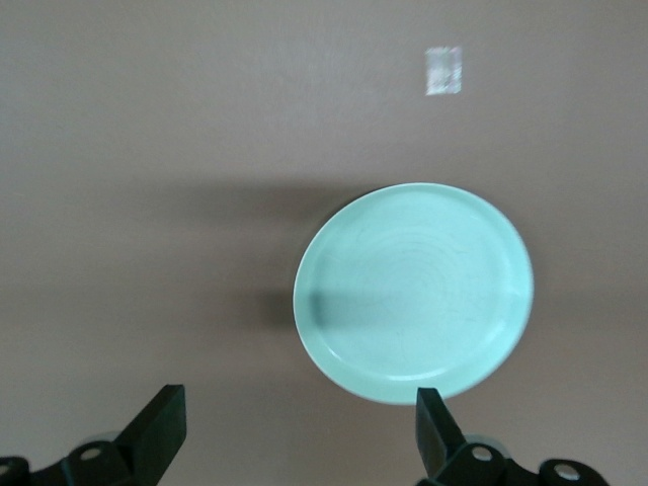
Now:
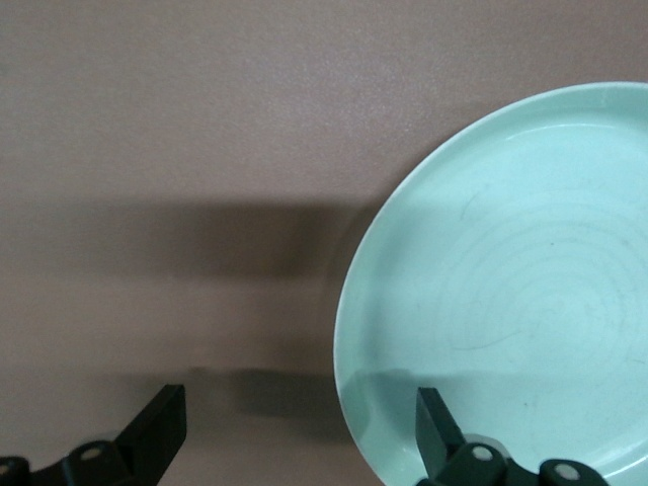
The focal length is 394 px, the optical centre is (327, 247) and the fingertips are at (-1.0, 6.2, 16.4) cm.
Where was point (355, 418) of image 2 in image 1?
[300, 317]
